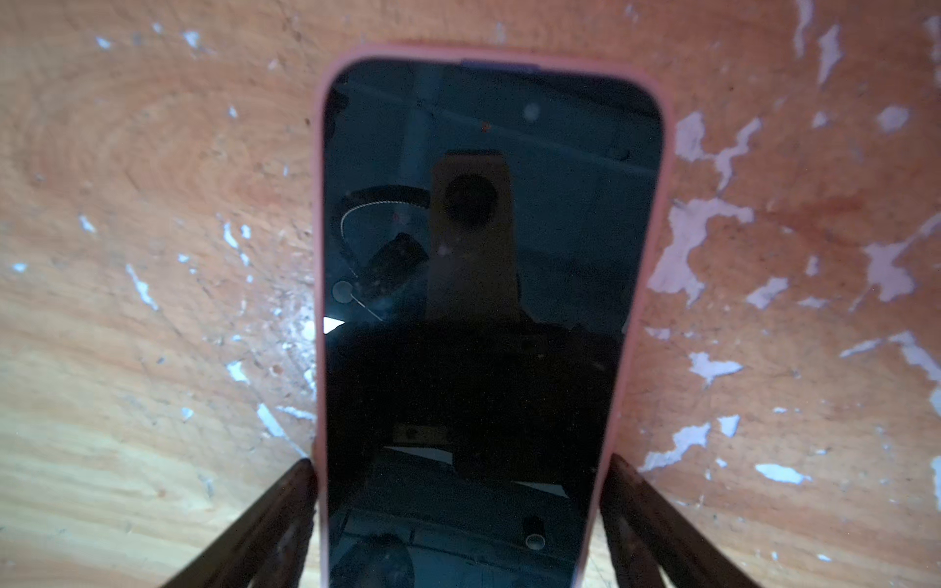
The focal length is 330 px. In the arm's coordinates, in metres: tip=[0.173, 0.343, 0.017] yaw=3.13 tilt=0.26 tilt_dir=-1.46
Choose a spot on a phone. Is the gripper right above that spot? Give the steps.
Phone: pixel (483, 305)
Going straight down, the gripper lands at: (462, 474)
Offset right in the image: about 0.005 m
Offset up in the image: about 0.048 m
Image right, in the arm's axes = (cos(yaw), sin(yaw)) = (cos(3.13), sin(3.13)) = (-1.000, 0.012)
Image up, in the arm's axes = (-sin(yaw), cos(yaw)) = (-0.012, -1.000)
Move = offset right * image right + offset up * image up = 0.005 * (-1.000, 0.012) + 0.048 * (-0.012, -1.000) = (-0.006, -0.048) m
Goal = tip + move = (0.173, 0.343) + (-0.006, -0.048) = (0.167, 0.295) m
Length of the move = sqrt((-0.006)^2 + (-0.048)^2) = 0.048 m
Lined up (within 0.02 m)? 0.048 >= 0.02, so no
